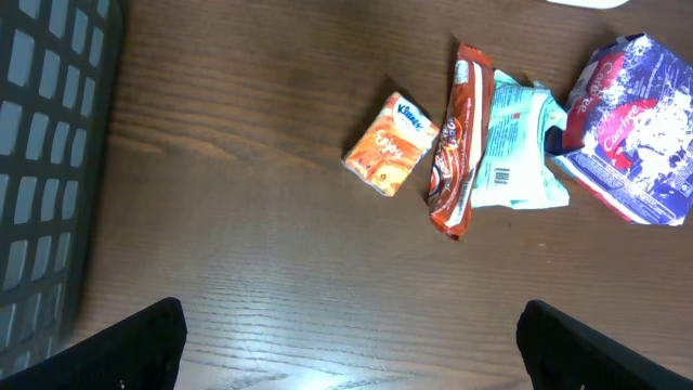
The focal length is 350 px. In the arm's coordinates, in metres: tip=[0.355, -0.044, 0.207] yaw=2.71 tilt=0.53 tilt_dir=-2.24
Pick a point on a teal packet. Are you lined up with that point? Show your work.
Teal packet: pixel (515, 184)
Spot straight below the gripper: (314, 248)
Gap right in the image ≈ 0.166 m
Gap up in the image ≈ 0.056 m
Image right, in the arm's axes = (cos(yaw), sin(yaw)) = (cos(2.71), sin(2.71)) = (-0.908, 0.418)
Image up, in the arm's axes = (-sin(yaw), cos(yaw)) = (-0.418, -0.908)
Move = gap right × image right + gap up × image up = 0.166 × (-0.908, 0.418) + 0.056 × (-0.418, -0.908) = (-0.174, 0.019) m
New position = tip + move = (0.355, -0.044) + (-0.174, 0.019) = (0.181, -0.025) m
Distance to move = √((-0.174)² + 0.019²) = 0.175 m
Lined up (within 0.02 m)? 0.175 ≥ 0.02, so no
